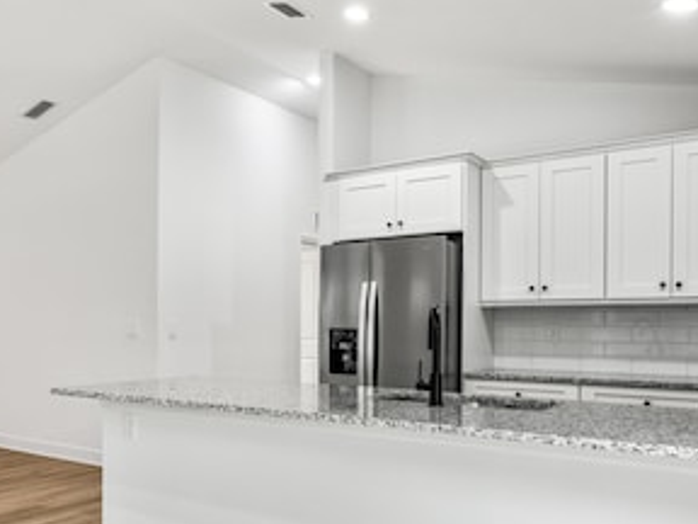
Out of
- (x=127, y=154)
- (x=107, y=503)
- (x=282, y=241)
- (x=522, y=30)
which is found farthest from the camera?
(x=282, y=241)

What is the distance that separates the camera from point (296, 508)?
2814mm

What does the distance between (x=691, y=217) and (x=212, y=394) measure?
286 centimetres

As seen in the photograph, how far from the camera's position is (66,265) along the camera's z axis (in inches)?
238

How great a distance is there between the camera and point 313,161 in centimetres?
732

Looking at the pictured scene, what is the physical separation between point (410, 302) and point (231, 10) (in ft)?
6.87

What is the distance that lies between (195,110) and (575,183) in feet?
9.40

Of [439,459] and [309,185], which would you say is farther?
[309,185]

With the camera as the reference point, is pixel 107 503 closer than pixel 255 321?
Yes

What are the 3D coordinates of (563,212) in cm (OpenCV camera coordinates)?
(122, -27, 479)

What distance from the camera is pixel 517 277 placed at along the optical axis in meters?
4.88

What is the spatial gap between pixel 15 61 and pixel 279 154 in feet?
8.29

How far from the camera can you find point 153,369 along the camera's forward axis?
17.8ft

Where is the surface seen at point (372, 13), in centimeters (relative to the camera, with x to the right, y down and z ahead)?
(9, -136, 437)

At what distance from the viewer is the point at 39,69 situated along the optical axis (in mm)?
5271

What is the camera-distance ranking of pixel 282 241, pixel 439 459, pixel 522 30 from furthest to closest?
1. pixel 282 241
2. pixel 522 30
3. pixel 439 459

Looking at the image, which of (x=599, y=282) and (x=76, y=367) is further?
(x=76, y=367)

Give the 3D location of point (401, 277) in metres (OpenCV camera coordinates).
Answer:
(0.29, 0.11, 4.82)

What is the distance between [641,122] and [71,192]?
4.21 meters

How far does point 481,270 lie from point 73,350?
3.35 m

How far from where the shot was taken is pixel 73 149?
20.0 feet

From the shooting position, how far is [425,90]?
5677 mm

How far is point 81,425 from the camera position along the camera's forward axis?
577cm
